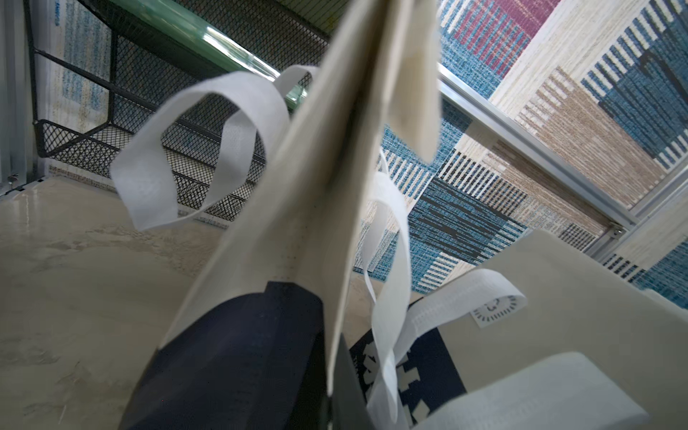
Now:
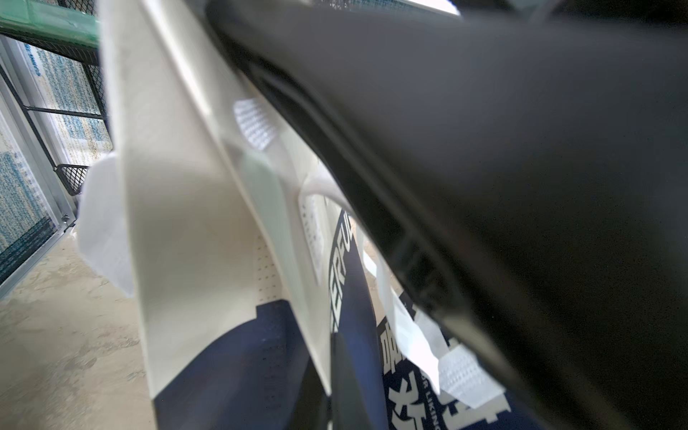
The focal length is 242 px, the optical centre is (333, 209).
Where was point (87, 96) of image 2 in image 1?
[101, 63]
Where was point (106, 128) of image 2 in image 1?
[109, 100]
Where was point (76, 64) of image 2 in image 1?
[105, 29]
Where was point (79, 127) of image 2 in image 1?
[77, 88]
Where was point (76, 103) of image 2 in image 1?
[86, 65]
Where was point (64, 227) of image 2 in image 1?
[7, 188]
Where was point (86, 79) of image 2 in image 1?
[109, 47]
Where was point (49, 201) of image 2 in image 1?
[3, 153]
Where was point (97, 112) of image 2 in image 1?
[107, 81]
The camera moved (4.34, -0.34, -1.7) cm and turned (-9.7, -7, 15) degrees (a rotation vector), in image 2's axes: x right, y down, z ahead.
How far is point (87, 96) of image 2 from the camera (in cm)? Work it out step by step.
Match in image 1: (101, 63)
Lens distortion: small, but non-square pixels can throw off triangulation
Estimated depth ≈ 35.5 cm
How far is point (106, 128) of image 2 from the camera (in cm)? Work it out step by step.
Match in image 1: (109, 100)
Lens distortion: small, but non-square pixels can throw off triangulation
Estimated depth ≈ 38.4 cm
